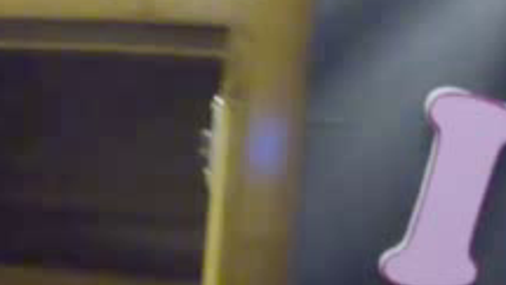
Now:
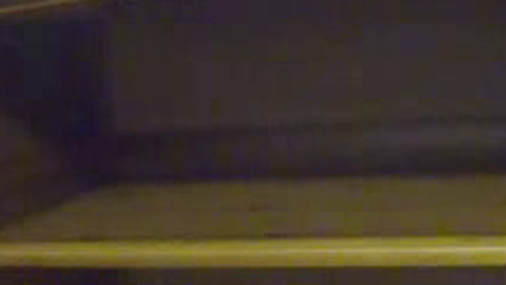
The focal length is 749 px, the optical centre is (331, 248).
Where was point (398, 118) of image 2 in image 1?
[85, 205]
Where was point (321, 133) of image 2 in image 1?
[6, 211]
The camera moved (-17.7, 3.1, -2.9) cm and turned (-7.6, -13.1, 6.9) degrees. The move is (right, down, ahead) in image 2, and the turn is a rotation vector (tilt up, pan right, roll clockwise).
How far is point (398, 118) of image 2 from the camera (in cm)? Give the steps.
Match in image 1: (85, 205)
Lens distortion: too large to triangulate
Depth ≈ 86.3 cm
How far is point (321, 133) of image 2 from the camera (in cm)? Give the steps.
Match in image 1: (6, 211)
Lens distortion: too large to triangulate
Depth ≈ 87.1 cm
